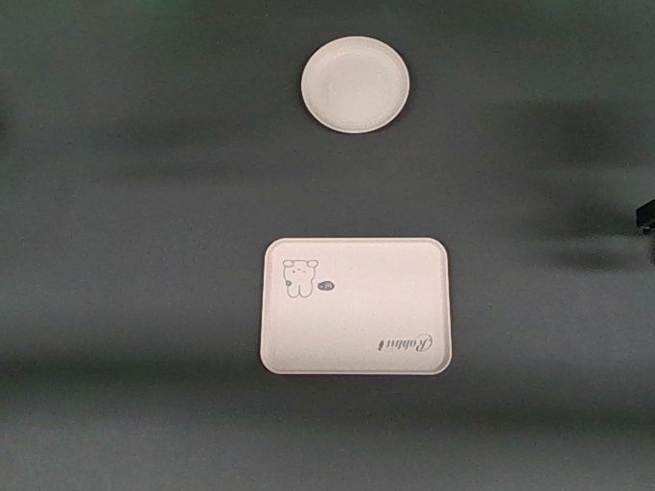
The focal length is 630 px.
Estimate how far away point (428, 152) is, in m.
1.115
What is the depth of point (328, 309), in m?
1.026
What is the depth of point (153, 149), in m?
1.140
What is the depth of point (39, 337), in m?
1.027
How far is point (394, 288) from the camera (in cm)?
103.2
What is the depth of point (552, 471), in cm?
92.8
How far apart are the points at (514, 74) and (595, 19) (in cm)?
19.6
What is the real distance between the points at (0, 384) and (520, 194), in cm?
91.1
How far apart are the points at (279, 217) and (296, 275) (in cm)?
10.8
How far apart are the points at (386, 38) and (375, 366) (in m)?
0.595
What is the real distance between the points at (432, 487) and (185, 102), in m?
0.771
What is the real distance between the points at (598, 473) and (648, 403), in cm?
13.1
